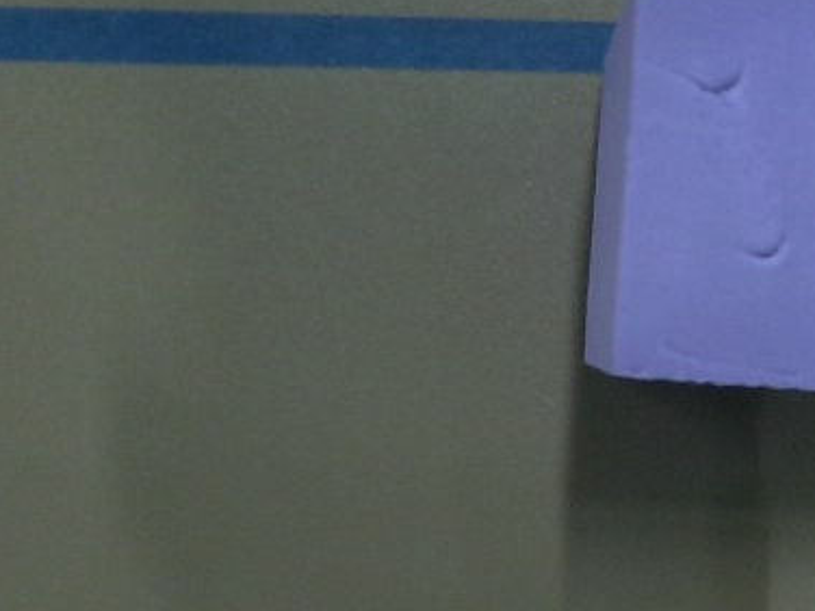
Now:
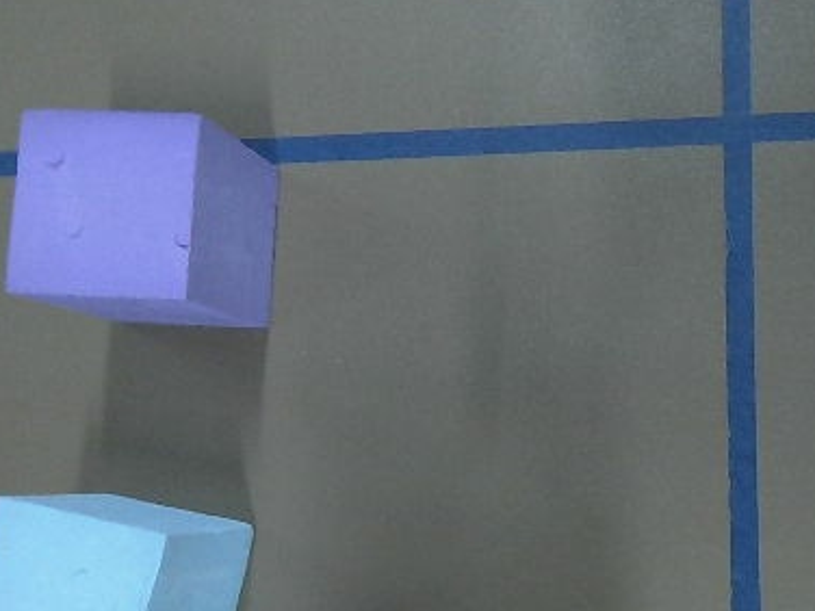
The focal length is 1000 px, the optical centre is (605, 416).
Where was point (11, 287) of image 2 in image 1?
[622, 363]
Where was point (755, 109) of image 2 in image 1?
out of view
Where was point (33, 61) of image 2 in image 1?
out of view
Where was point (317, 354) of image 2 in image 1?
out of view
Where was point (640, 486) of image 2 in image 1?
out of view
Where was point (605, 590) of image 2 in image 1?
out of view
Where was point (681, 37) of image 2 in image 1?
out of view
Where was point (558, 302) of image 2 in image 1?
out of view
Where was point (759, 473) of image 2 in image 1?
out of view
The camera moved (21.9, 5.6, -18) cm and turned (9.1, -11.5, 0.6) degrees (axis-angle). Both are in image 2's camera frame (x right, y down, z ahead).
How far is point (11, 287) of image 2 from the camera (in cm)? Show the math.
Match in image 1: (622, 363)
Lens distortion: small
With the camera's turn undone = (622, 363) rotated by (-9.1, 11.5, -0.6) degrees = (827, 522)
Disparity in x = 827 − 11 = 816 px
Pixels from centre = 827 − 605 = 222 px
Depth = (focal length × move right − pixels from centre × move ahead) / disparity = (1000 × 21.9 − 222 × (-18)) / 816 = (21900 − (-3996)) / 816 = 25896 / 816 = 31.7 cm
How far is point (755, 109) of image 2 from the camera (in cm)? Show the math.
Match in image 1: out of view, so can't triangulate
Depth by eye ≈ 36.0 cm
